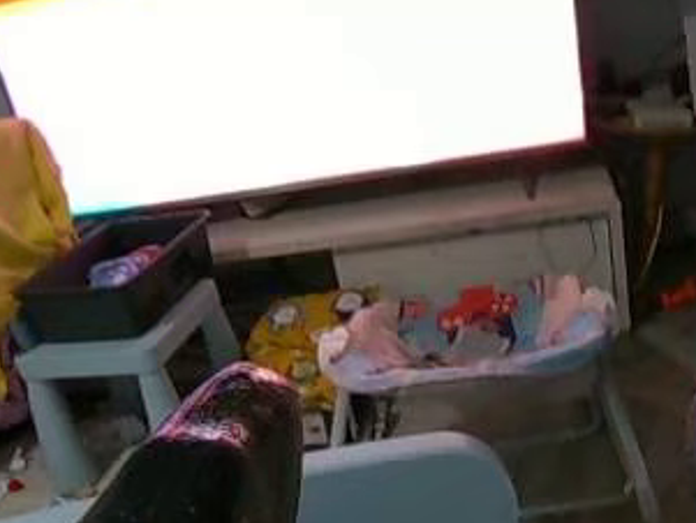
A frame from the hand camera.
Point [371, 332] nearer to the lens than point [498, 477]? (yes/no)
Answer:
no
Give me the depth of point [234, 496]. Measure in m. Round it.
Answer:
approximately 0.07 m
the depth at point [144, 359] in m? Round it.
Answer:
approximately 1.51 m
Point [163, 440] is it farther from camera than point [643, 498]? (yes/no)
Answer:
no
